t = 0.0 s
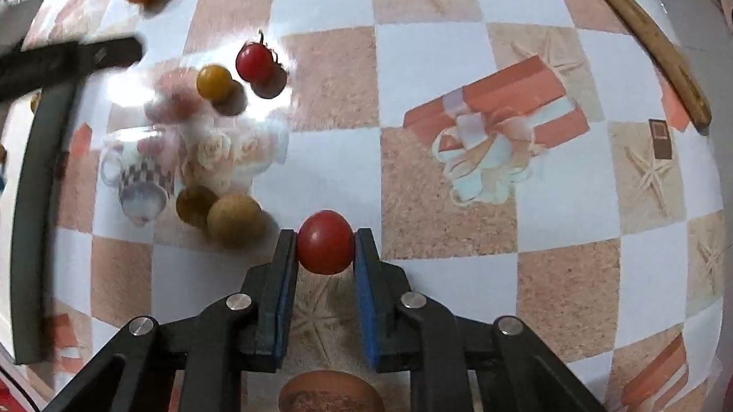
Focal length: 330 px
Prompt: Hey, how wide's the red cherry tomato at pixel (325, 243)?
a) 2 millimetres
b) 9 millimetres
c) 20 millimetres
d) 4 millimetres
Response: c

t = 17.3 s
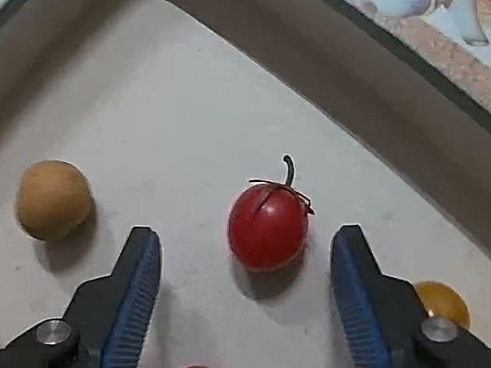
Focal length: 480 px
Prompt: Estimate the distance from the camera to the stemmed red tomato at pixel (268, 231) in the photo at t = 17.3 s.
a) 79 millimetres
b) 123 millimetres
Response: b

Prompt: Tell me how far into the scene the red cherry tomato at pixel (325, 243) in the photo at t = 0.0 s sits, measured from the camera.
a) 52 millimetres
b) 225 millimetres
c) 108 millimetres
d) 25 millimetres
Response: c

